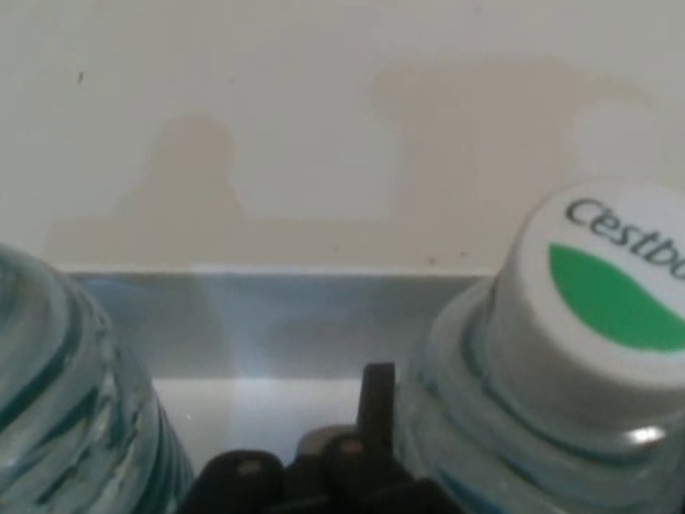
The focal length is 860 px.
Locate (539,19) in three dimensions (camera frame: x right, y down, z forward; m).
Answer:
(0.092, -0.111, 0.402)

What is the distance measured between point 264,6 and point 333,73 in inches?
2.01

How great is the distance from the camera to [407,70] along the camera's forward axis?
1.257 feet

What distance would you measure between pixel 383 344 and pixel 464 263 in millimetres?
66

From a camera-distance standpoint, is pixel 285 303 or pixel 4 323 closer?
pixel 4 323

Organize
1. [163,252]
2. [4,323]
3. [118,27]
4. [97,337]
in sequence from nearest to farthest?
[4,323]
[97,337]
[163,252]
[118,27]

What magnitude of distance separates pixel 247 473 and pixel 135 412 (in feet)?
0.193

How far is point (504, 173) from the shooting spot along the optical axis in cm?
35.7

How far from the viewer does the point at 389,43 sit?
39.1 cm

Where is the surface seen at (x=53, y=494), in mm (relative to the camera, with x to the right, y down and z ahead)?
(-54, 44, 162)

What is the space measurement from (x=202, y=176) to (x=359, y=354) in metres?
0.109

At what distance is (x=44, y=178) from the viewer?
34.7 cm

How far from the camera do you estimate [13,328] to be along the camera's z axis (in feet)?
0.462

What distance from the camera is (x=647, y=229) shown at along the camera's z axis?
0.122 metres

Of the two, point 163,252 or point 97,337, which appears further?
point 163,252

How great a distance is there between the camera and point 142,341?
0.280 metres

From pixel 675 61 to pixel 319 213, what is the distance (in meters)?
0.182

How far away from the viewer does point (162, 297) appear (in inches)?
10.04

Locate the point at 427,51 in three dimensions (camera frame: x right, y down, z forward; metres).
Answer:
(0.039, -0.093, 0.389)

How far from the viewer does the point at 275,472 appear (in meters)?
0.131

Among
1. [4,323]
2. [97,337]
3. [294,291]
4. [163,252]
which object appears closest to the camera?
[4,323]

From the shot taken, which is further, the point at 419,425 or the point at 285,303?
the point at 285,303

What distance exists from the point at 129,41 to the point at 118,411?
10.00 inches
